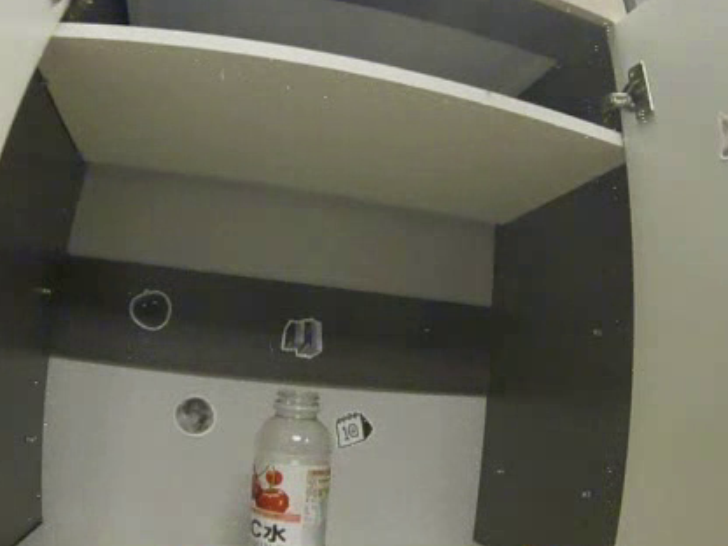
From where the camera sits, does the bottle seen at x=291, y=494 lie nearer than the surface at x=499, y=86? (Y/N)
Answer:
Y
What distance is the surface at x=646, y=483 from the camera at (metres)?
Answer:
0.337 m
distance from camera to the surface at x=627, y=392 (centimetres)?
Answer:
38.6 cm
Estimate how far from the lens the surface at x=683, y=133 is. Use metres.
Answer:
0.364 m
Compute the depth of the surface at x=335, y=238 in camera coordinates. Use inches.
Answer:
23.7 in
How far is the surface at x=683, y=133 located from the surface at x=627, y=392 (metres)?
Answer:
0.230 m
